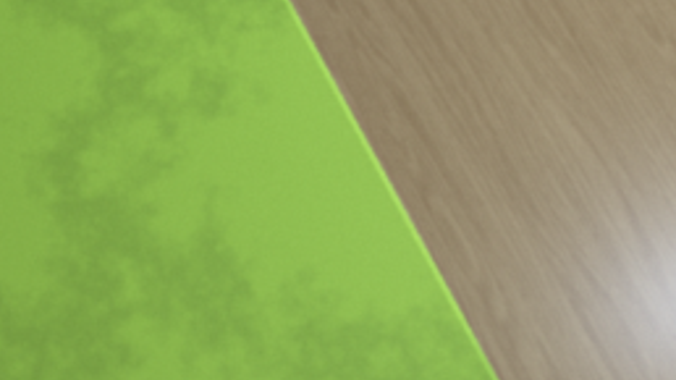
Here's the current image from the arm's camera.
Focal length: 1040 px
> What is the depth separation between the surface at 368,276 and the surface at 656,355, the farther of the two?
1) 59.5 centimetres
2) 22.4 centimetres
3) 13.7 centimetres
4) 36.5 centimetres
1)
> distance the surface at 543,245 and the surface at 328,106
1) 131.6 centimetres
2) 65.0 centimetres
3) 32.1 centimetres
2)
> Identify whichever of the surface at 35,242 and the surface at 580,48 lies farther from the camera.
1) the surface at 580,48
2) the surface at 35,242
1)
